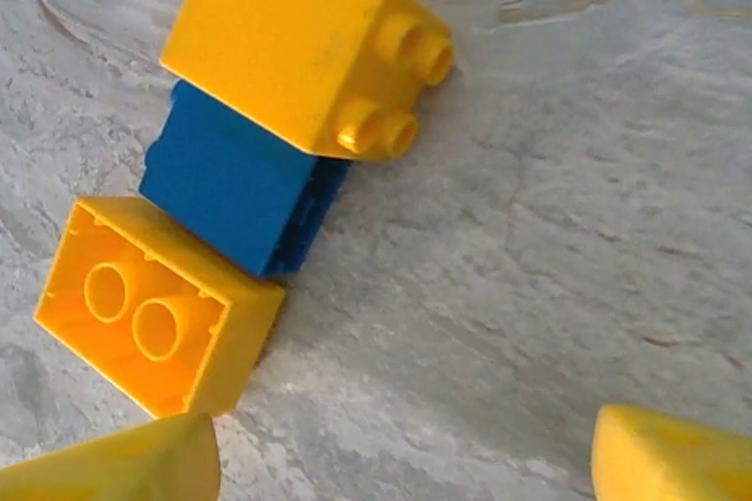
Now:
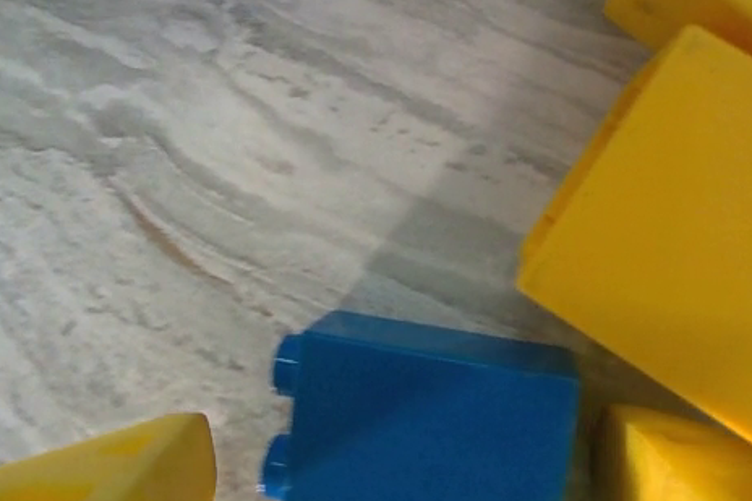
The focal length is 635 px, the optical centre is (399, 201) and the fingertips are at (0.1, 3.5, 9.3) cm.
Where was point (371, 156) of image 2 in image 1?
out of view
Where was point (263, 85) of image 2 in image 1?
out of view
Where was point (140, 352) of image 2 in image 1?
[43, 93]
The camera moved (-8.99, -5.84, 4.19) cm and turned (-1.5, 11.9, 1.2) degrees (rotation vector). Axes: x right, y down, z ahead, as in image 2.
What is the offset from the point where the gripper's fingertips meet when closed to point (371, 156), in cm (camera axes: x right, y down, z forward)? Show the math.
Match in image 1: out of view, so can't triangulate
Depth ~ 10.0 cm
Right of the camera = (x - centre x) * depth / focal length = (371 - 399) * 10.0 / 635 = -0.4 cm
Down from the camera = (y - centre y) * depth / focal length = (156 - 201) * 10.0 / 635 = -0.7 cm
Offset = (right, down, depth) - fingertips = (-0.4, -0.7, 10.0) - (0.1, 3.5, 9.3) = (-0.5, -4.2, 0.7) cm
Between the fingers? no
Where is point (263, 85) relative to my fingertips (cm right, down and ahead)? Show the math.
Match in image 1: out of view, so can't triangulate
Depth ~ 10.3 cm
Right of the camera = (x - centre x) * depth / focal length = (263 - 399) * 10.3 / 635 = -2.2 cm
Down from the camera = (y - centre y) * depth / focal length = (85 - 201) * 10.3 / 635 = -1.9 cm
Offset = (right, down, depth) - fingertips = (-2.2, -1.9, 10.3) - (0.1, 3.5, 9.3) = (-2.3, -5.4, 1.0) cm
Between the fingers? no
